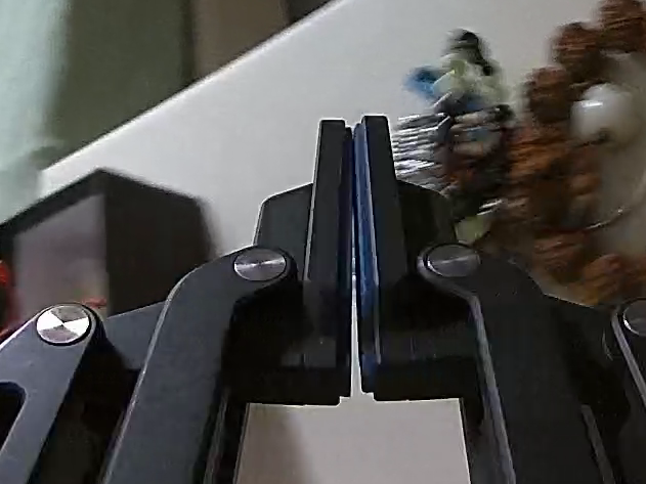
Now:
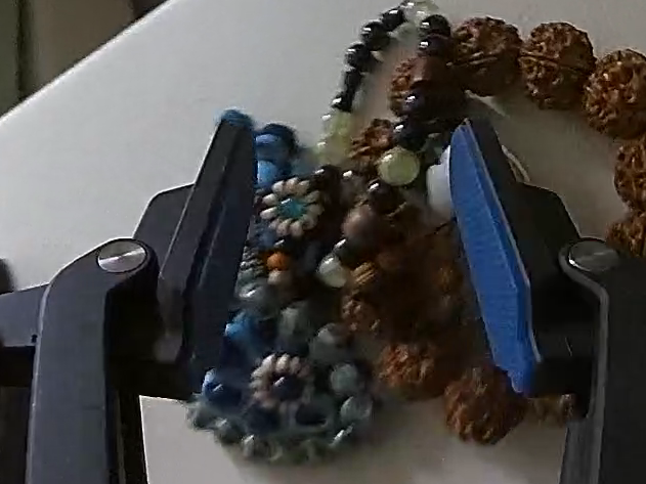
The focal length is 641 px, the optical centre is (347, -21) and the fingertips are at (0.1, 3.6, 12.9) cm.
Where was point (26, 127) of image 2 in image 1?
[213, 97]
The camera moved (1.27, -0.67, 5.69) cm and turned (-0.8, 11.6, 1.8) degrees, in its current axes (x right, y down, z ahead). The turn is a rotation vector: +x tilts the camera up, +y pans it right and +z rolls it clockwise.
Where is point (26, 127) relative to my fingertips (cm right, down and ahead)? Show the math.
Same point in image 1: (213, 97)
Lens distortion: too large to triangulate
Depth by eye ≈ 23.7 cm
Right of the camera ≈ -13.4 cm
Down from the camera ≈ 6.2 cm
Offset = (right, down, depth) − fingertips = (-13.4, 6.2, 23.7) − (0.1, 3.6, 12.9) = (-13.5, 2.6, 10.8) cm
Between the fingers? no
